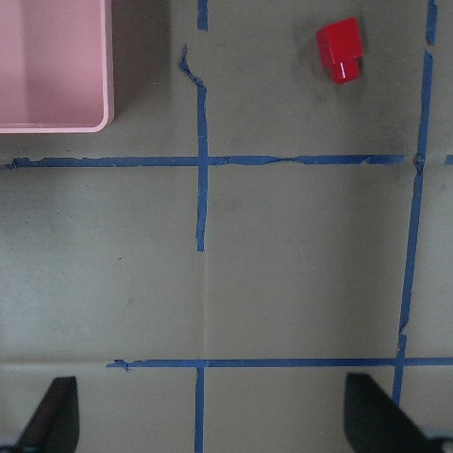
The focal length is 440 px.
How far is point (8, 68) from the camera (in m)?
0.457
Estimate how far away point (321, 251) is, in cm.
49.8
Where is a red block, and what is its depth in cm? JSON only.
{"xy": [340, 49], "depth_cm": 42.7}
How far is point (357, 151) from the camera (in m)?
0.476
